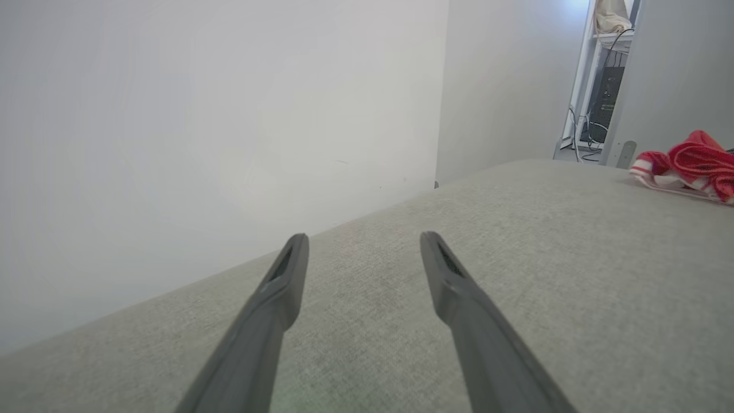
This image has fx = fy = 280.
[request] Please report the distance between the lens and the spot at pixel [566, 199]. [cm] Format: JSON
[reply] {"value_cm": 27.8}
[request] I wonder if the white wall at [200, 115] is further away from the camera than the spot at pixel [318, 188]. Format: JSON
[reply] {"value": false}
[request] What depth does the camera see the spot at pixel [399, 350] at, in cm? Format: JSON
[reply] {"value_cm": 13.3}
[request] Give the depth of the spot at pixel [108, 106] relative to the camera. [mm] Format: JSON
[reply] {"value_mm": 258}
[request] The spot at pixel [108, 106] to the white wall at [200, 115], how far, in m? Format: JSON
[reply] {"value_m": 0.080}
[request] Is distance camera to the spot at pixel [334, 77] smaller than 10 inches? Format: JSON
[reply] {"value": false}
